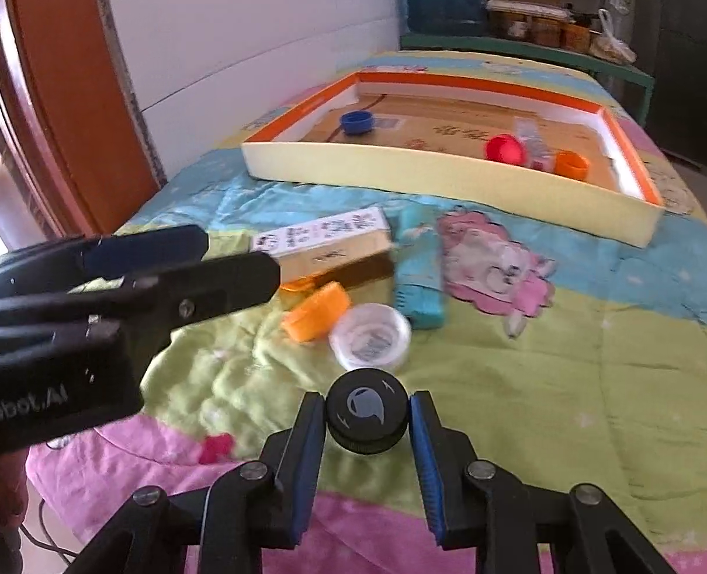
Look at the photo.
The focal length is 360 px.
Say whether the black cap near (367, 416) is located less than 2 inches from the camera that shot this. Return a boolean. false
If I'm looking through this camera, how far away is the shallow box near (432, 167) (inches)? 8.3
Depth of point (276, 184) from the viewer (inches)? 10.4
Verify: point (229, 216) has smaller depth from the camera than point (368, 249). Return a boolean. false
